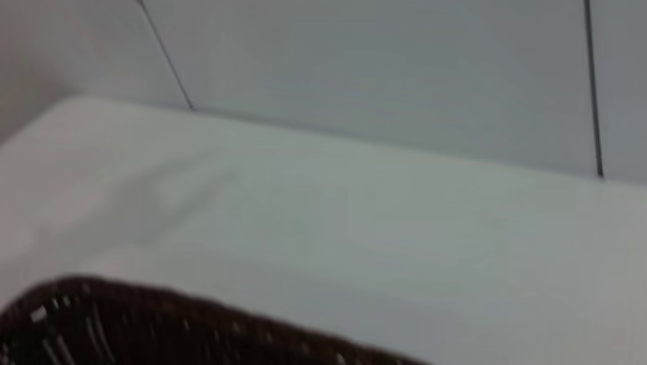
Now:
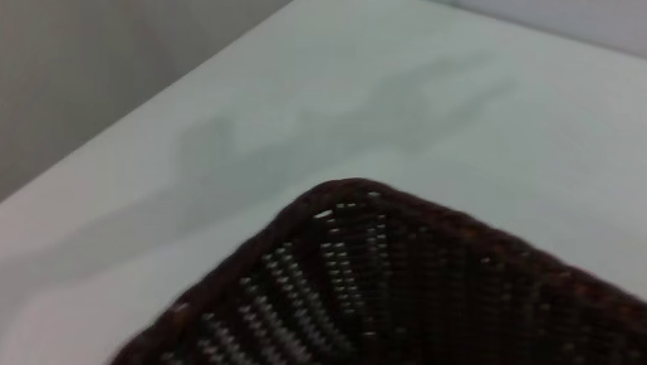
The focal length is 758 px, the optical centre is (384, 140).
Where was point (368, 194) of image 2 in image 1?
[81, 288]
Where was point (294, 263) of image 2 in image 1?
[12, 364]
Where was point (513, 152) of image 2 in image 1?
[244, 233]
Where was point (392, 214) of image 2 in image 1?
[104, 302]
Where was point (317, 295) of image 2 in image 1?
out of view
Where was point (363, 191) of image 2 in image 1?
[76, 287]
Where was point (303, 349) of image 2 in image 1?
out of view
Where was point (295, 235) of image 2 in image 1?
[11, 338]
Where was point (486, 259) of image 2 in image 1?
[187, 327]
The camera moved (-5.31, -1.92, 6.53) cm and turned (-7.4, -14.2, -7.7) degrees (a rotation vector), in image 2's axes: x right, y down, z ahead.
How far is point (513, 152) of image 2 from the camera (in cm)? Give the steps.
Same point in image 1: (244, 233)
Lens distortion: small
With the camera's turn undone = (244, 233) rotated by (7.4, 14.2, 7.7) degrees = (429, 127)
Disparity in x = 429 - 513 = -84 px
Pixels from centre = 429 - 384 = 45 px
Depth = (focal length * move right - pixels from centre * move ahead) / disparity = (758 * (-5.31) - 45 * 6.53) / (-84) = (-4024.98 - 293.85) / (-84) = -4318.83 / (-84) = 51.4 cm
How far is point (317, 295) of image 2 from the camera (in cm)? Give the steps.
Same point in image 1: out of view, so can't triangulate
Depth by eye ~ 40.5 cm
